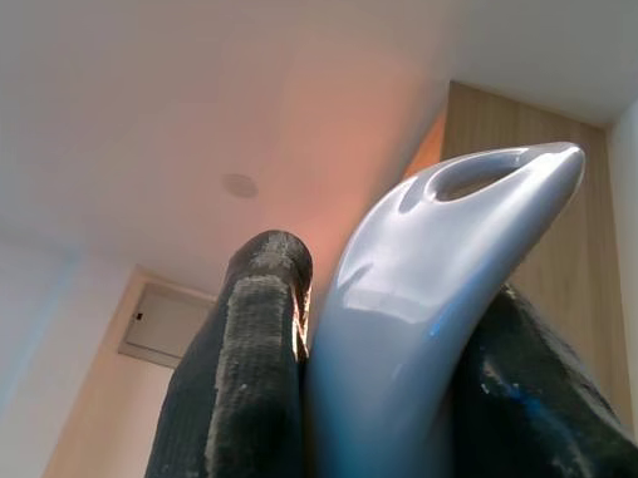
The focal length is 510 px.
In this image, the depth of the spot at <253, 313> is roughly 6.1 centimetres.
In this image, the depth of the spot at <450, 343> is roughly 5.8 centimetres.
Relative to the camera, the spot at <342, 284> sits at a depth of 7.1 centimetres.
